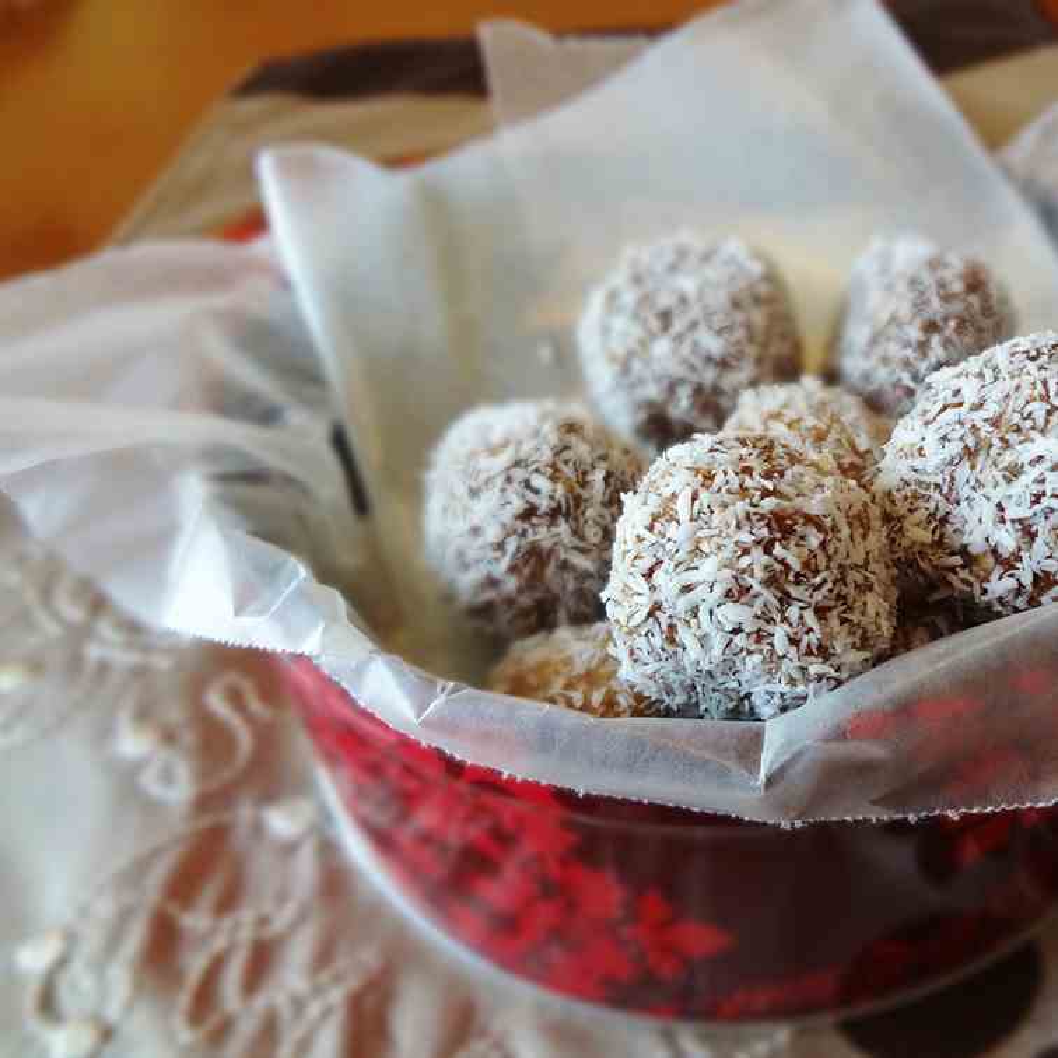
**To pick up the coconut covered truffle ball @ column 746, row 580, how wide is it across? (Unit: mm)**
33 mm

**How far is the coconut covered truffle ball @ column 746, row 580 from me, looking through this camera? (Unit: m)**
0.22 m

